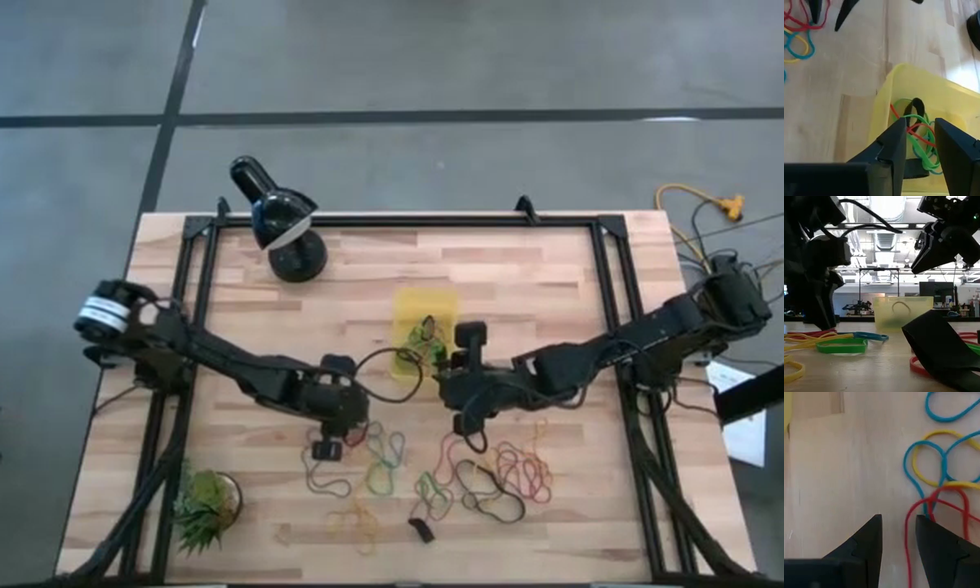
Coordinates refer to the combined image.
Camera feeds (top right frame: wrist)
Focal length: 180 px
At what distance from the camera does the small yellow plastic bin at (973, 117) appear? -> 27.3 centimeters
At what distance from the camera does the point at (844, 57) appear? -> 23.8 centimeters
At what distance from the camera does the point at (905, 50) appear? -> 28.8 centimeters
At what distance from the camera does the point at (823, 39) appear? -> 23.5 centimeters
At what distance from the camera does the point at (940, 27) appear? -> 35.1 centimeters
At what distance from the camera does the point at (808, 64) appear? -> 21.7 centimeters
